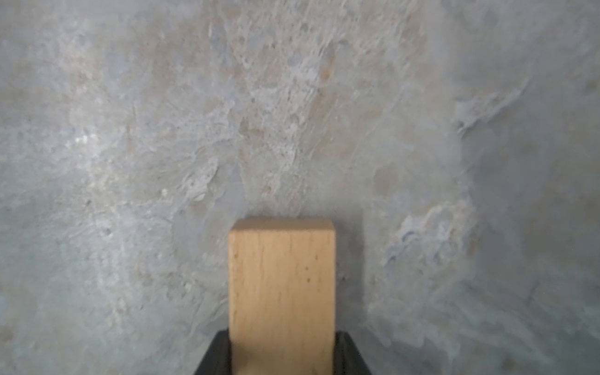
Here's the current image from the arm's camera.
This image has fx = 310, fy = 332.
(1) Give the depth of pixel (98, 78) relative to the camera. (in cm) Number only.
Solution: 9.6
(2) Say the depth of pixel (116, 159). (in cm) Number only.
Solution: 9.9
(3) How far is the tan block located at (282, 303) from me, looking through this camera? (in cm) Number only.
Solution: 8.8
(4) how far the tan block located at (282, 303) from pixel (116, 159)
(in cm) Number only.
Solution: 6.8
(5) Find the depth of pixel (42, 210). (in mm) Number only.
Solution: 100
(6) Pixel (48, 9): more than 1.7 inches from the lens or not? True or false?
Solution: True.
